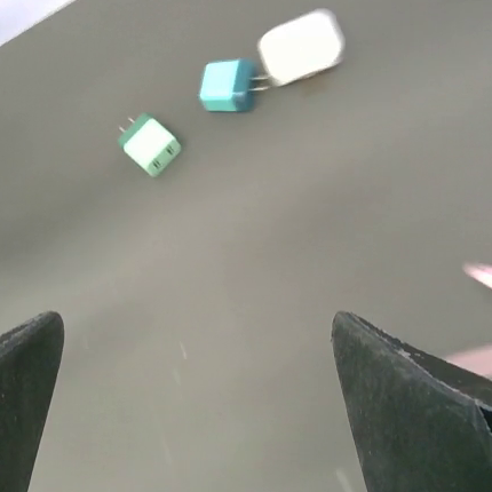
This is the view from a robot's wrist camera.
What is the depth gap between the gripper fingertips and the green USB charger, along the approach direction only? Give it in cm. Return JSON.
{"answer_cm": 27}
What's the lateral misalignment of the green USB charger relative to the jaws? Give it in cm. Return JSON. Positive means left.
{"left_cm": 5}
